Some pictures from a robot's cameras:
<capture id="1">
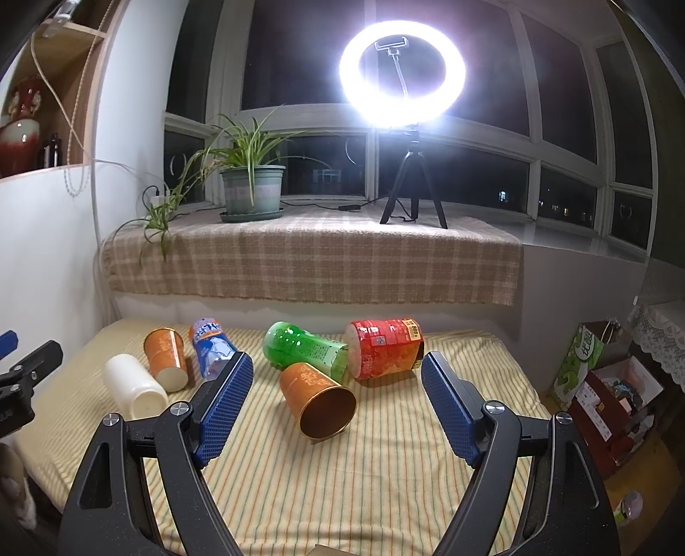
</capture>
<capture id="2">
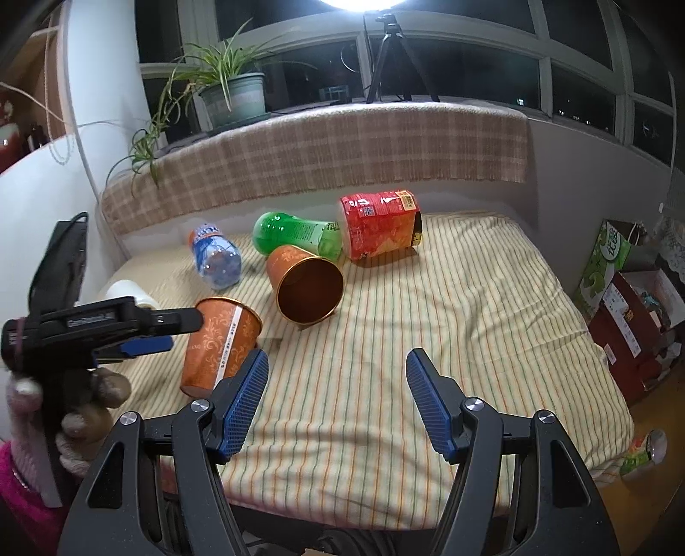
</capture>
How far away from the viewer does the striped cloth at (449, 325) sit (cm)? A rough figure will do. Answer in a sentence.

From the look of it, the striped cloth at (449, 325) is 24 cm from the camera.

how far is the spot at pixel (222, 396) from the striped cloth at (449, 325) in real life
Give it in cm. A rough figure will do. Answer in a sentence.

The straight-line distance between the striped cloth at (449, 325) and the spot at pixel (222, 396) is 22 cm.

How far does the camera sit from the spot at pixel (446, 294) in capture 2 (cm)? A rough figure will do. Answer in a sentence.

The z-distance from the camera to the spot at pixel (446, 294) in capture 2 is 28 cm.

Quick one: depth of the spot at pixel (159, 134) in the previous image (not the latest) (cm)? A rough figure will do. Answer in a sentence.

The spot at pixel (159, 134) in the previous image (not the latest) lies at roughly 61 cm from the camera.

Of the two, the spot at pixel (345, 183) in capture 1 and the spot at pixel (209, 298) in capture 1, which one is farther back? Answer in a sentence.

Out of the spot at pixel (345, 183) in capture 1 and the spot at pixel (209, 298) in capture 1, the one further from the camera is the spot at pixel (345, 183) in capture 1.

